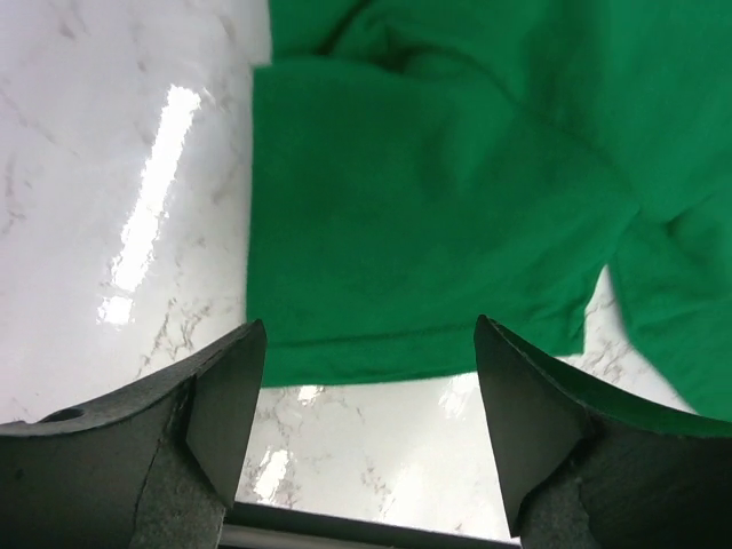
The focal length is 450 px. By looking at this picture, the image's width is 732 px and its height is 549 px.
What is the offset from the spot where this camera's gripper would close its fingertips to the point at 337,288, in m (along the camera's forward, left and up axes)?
(0.045, 0.013, 0.013)

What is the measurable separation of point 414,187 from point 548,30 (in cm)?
8.1

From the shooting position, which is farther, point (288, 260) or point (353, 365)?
point (353, 365)

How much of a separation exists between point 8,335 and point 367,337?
143mm

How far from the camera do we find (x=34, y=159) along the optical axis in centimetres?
15.5

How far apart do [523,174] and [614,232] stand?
6.0cm

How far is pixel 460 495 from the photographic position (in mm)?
256

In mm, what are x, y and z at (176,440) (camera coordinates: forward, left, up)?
(83, 37, -31)

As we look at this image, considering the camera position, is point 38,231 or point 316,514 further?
point 316,514

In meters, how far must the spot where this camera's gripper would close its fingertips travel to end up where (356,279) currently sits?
0.048

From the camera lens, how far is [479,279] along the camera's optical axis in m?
0.204

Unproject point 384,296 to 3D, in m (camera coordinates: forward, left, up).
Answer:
(0.198, -0.006, -0.009)

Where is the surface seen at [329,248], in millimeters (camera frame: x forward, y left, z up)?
(186, 18, 11)

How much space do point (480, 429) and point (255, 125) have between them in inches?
7.49

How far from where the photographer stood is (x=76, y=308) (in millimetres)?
174

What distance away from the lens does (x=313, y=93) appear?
16.1 cm

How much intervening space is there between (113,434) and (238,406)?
58mm

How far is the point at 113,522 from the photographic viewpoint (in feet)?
0.217

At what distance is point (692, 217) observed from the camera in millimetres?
221

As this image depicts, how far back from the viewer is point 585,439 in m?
0.072

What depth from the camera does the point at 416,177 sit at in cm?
17.9

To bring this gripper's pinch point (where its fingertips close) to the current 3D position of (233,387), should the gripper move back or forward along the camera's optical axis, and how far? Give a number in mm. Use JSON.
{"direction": "back", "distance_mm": 33}

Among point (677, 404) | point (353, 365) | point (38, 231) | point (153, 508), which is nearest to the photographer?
point (153, 508)

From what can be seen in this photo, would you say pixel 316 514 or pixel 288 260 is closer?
pixel 288 260

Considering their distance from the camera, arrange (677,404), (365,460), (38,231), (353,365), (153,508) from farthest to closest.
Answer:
(677,404)
(365,460)
(353,365)
(38,231)
(153,508)

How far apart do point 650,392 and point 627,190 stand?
0.453 feet

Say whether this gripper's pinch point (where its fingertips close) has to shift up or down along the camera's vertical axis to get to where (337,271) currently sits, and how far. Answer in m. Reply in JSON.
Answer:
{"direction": "up", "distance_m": 0.021}
